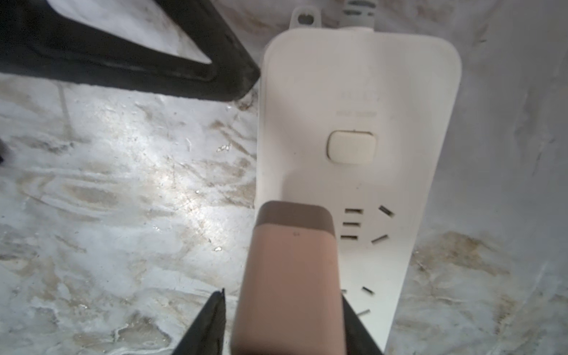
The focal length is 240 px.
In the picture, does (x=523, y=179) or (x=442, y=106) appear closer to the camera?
(x=442, y=106)

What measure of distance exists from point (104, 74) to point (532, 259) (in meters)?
0.237

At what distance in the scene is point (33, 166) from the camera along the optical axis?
122 millimetres

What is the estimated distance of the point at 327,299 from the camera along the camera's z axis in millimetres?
63

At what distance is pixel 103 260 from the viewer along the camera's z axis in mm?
145

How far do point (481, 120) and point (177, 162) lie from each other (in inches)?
6.11

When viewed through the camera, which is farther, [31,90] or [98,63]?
[31,90]

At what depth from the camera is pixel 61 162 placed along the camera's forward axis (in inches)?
4.79

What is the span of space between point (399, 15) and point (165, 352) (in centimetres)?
23.9

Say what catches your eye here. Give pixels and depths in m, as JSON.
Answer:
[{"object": "pink charger", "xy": [292, 279], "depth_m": 0.065}]

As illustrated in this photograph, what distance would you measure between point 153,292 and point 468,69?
0.210 meters

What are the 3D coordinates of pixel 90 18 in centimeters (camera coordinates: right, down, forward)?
(-8.3, -6.4, 9.8)

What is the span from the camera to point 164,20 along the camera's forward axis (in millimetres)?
100

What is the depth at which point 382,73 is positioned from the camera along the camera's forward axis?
3.28 inches

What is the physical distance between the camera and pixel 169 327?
0.168m

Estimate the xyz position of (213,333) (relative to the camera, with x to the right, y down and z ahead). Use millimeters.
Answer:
(-23, 46, 79)

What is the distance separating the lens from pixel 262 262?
67mm

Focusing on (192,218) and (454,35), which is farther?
(192,218)
